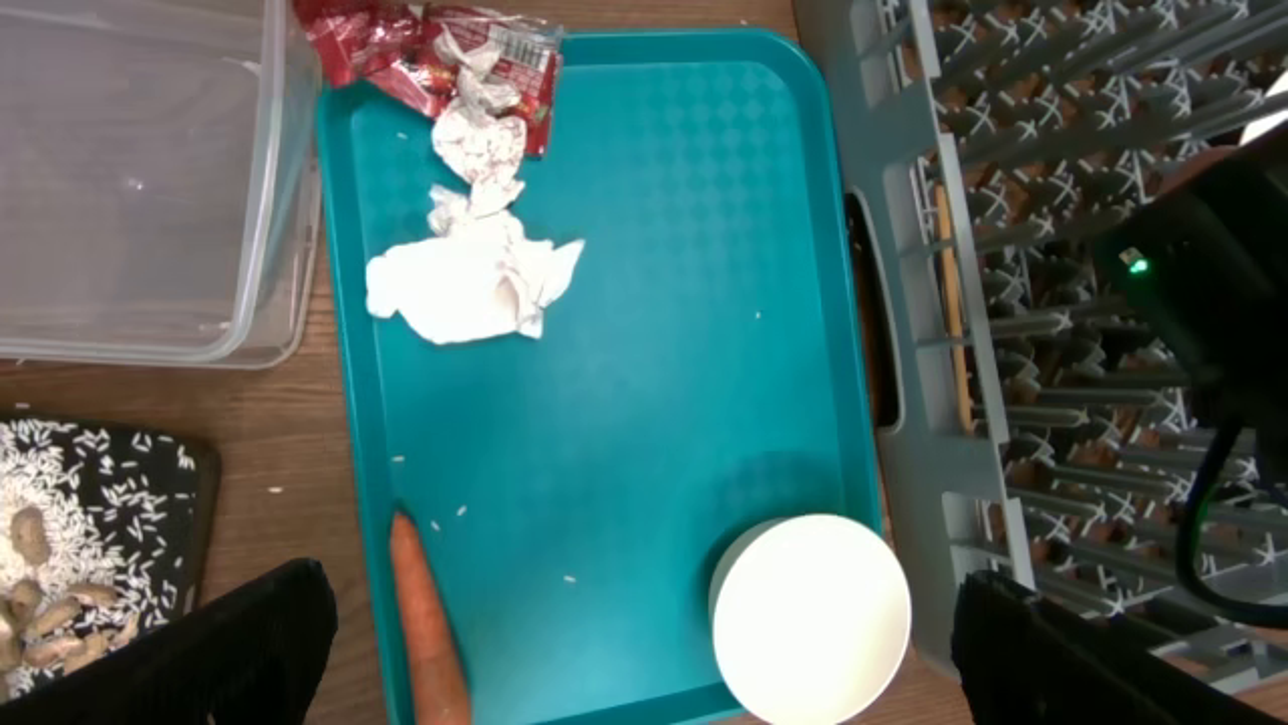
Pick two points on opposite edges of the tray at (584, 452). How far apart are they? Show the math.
Actual span ≈ 30.0 cm
Opposite edges: (349, 410), (857, 351)
Apparent span = sqrt((857 - 349)^2 + (410 - 351)^2) = 511 px
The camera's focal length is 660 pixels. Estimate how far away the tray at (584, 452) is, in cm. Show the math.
Depth = focal length * actual span / apparent span = 660 * 30.0 / 511 = 38.7 cm
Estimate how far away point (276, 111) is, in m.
0.268
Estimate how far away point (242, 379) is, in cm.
35.5
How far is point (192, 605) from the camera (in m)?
0.340
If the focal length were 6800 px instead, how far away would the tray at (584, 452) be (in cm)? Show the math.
Depth = focal length * actual span / apparent span = 6800 * 30.0 / 511 = 399.2 cm
